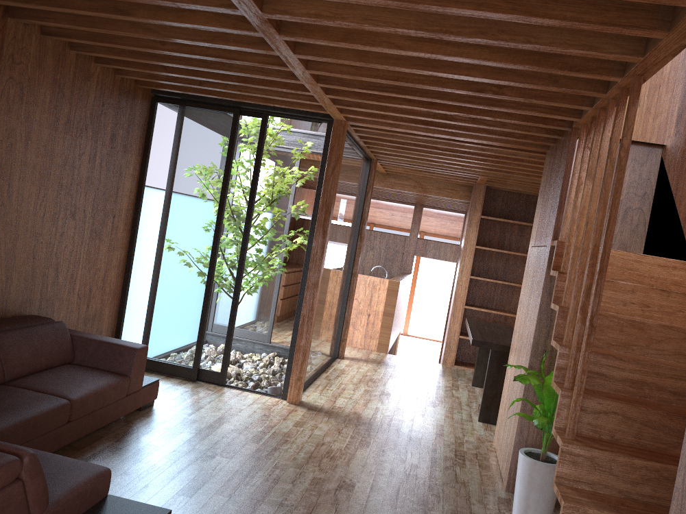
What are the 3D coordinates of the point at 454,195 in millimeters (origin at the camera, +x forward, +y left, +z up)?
(7952, -1462, 805)

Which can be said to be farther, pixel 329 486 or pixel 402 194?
pixel 402 194

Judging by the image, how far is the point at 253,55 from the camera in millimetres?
3490

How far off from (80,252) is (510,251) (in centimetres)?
525

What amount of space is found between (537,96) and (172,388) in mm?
3400

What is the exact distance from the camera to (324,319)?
582 cm

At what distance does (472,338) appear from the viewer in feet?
17.1

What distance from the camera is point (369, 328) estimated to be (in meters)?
7.74

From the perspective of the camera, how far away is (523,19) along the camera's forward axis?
7.18 ft

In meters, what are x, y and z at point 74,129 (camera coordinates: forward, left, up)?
(4.17, 1.82, 0.87)

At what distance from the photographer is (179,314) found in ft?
16.7

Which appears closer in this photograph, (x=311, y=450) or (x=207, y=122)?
(x=311, y=450)

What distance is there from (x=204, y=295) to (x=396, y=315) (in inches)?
141

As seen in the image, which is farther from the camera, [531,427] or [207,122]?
[207,122]

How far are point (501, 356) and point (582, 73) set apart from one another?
3.07 meters

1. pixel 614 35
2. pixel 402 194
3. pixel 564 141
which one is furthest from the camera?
pixel 402 194

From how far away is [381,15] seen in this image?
2.53m

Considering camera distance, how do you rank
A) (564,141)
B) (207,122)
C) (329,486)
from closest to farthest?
1. (329,486)
2. (564,141)
3. (207,122)

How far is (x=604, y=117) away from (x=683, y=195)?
3.94ft

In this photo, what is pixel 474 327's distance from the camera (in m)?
5.97

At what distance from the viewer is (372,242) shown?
33.6 ft

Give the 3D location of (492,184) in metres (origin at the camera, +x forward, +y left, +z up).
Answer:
(7.40, -1.82, 0.89)

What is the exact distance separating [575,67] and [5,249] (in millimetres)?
3338
